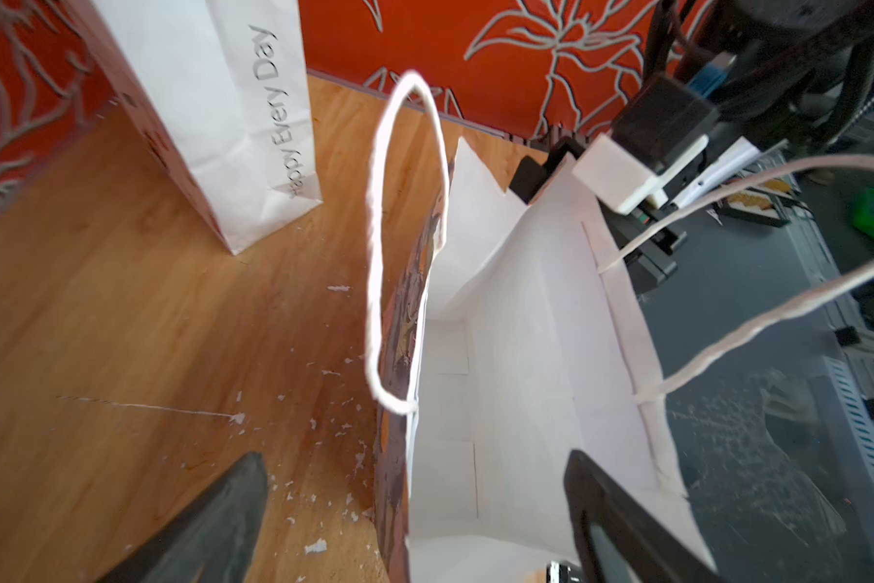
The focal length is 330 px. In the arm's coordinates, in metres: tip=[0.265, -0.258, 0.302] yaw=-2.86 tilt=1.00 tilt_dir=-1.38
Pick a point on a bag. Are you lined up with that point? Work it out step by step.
Bag: pixel (204, 66)
Spot straight below the gripper: (373, 480)
Offset right in the picture ~ -0.160 m
Offset up in the picture ~ 0.270 m
Picture right, in the arm's axes = (cos(yaw), sin(yaw)) = (cos(-2.86), sin(-2.86)) = (-0.961, -0.278)
Picture up, in the arm's axes = (-sin(yaw), cos(yaw)) = (0.278, -0.961)
Move = offset right * picture right + offset up * picture up = -0.160 * (-0.961, -0.278) + 0.270 * (0.278, -0.961) = (0.229, -0.215) m
New position = tip + move = (0.265, -0.258) + (0.229, -0.215) = (0.494, -0.473) m
Length of the move = sqrt(0.229**2 + (-0.215)**2) = 0.314 m
Lined up (within 0.02 m)? 0.314 >= 0.02, so no
